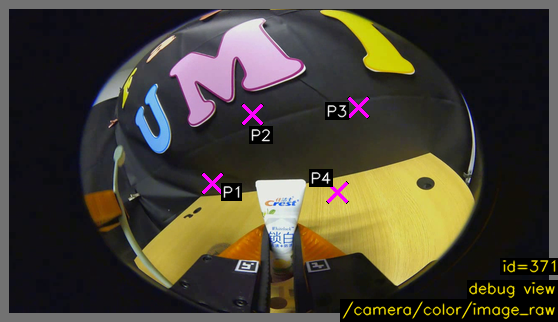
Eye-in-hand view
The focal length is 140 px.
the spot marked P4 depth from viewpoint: 28.7 cm
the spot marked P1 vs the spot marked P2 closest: The spot marked P2
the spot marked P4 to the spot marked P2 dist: 29.0 cm
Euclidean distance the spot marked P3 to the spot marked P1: 55.4 cm
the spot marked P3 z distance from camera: 24.6 cm
